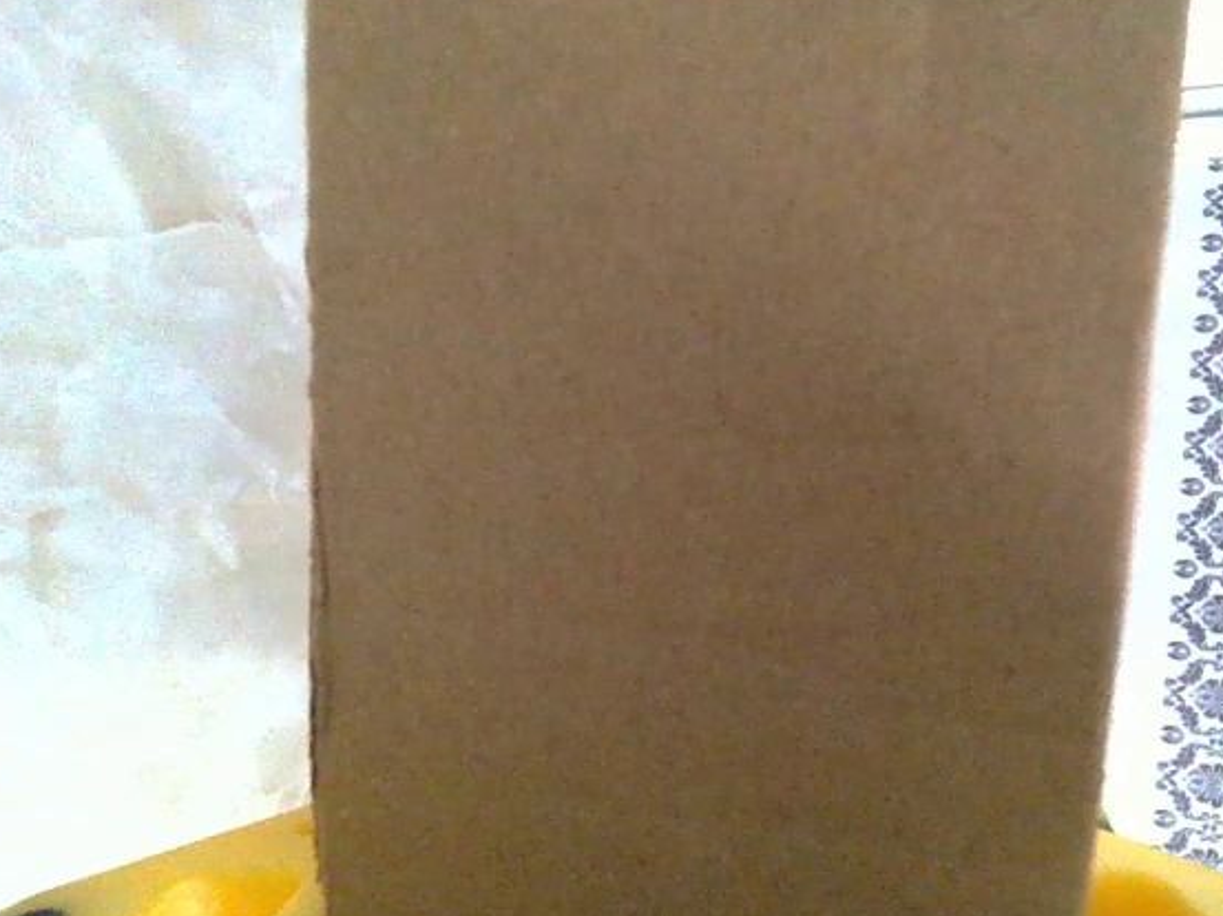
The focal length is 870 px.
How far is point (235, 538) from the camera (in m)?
0.244
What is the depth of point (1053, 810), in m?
0.053
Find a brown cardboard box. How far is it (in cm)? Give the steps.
Position in the image: (733, 288)
Edges: (317, 500), (1129, 500)
Apparent size = 1129 - 317 = 812 px
True size: about 4.8 cm
Depth = focal length * true size / apparent size = 870 * 4.8 / 812 = 5.1 cm
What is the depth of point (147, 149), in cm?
21.0
